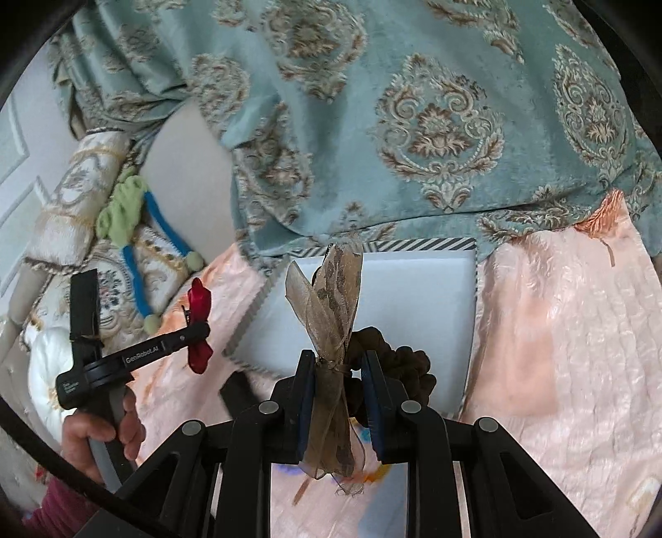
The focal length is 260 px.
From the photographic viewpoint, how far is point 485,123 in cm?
26.1

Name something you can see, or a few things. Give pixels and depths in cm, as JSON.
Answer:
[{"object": "leopard-print bow scrunchie", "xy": [331, 314], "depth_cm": 12.6}, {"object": "green-blue toy", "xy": [128, 215], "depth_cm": 66.8}]

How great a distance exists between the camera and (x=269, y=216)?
20.02 inches

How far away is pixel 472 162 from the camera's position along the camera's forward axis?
305 millimetres

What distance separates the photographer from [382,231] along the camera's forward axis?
41.0 centimetres

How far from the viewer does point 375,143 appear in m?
0.359

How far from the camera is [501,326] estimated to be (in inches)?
8.54

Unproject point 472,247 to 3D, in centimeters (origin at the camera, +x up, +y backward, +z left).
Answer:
(6.1, -30.1, -18.5)

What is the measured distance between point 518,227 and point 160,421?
0.646 metres

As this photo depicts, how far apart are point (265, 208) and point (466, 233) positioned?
38.0 cm

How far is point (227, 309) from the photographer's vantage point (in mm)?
505

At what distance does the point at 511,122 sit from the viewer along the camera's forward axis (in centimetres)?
23.2

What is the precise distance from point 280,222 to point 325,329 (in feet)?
1.444

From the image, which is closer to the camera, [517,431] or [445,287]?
[517,431]

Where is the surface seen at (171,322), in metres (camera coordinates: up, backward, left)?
(-0.073, -0.561, 0.416)

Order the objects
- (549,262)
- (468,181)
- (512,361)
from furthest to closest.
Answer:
(468,181) > (549,262) > (512,361)

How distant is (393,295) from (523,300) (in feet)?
0.567

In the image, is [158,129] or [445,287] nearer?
[445,287]
